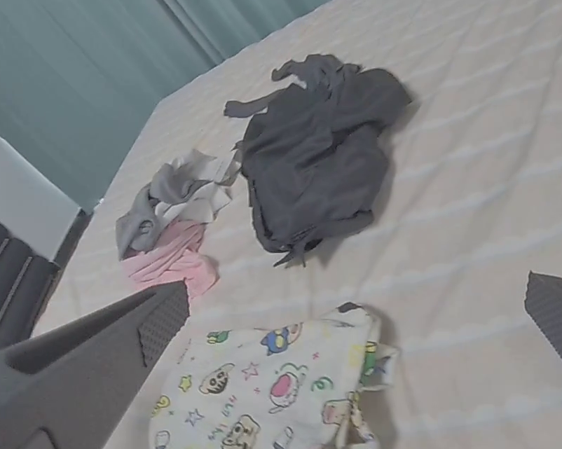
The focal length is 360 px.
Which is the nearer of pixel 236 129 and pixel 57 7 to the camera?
pixel 236 129

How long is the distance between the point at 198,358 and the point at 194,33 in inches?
57.88

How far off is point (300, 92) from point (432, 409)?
547 millimetres

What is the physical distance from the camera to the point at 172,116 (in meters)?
1.323

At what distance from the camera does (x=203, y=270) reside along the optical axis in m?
0.622

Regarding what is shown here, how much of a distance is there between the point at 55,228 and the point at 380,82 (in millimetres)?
2511

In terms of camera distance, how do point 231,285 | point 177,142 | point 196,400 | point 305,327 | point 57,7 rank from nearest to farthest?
point 305,327
point 196,400
point 231,285
point 177,142
point 57,7

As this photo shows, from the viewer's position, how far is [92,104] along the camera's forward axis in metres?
1.882

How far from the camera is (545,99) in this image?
37.4 centimetres

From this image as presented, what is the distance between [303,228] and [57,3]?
181.0 cm

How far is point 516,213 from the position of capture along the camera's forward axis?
348 millimetres

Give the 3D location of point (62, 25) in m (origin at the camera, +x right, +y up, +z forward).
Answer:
(-1.152, 0.896, 1.531)

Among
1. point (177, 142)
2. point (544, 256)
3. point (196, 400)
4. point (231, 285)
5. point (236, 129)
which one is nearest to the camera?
point (544, 256)

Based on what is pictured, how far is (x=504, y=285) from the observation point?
0.324m

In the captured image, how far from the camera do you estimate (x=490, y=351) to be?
302mm

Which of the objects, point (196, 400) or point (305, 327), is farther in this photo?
point (196, 400)

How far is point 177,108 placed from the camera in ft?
4.450

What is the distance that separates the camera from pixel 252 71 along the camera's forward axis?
1.099 meters

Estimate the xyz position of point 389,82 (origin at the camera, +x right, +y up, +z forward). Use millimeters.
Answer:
(167, 214, 512)

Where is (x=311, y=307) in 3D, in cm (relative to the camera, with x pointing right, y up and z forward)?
(3.6, -10.4, 46.9)

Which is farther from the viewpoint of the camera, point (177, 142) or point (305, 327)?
point (177, 142)

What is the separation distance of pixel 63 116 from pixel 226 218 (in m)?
1.822

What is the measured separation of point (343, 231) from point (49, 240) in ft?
8.018
